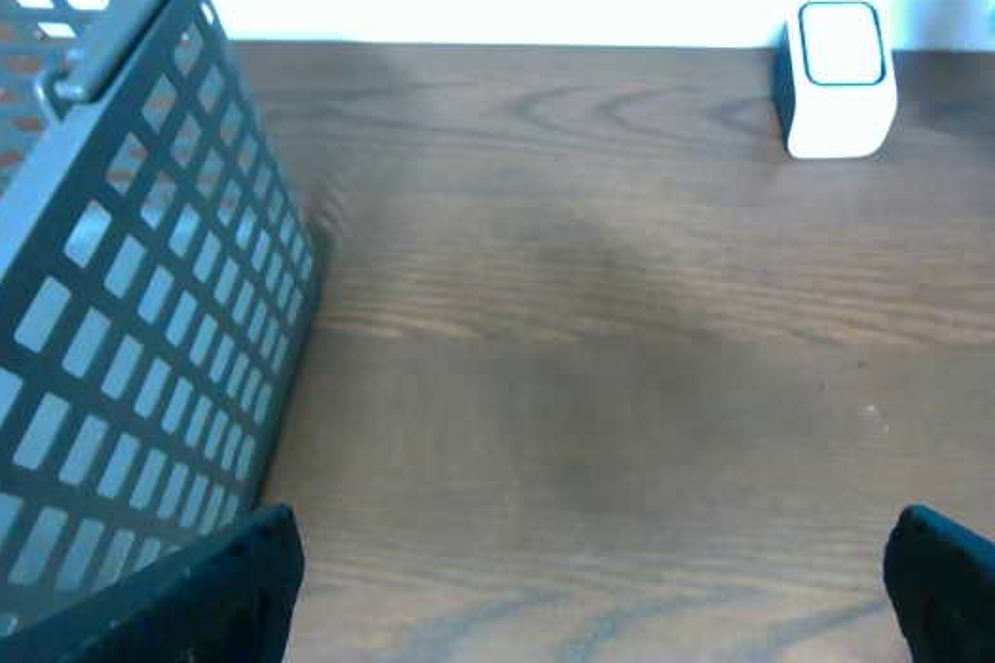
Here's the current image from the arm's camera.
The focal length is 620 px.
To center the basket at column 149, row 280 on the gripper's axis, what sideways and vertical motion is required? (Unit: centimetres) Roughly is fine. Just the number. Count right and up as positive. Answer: -20, -3
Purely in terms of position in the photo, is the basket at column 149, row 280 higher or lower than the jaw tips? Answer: higher
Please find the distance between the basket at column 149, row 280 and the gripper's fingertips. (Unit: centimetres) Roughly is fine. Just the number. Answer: 27
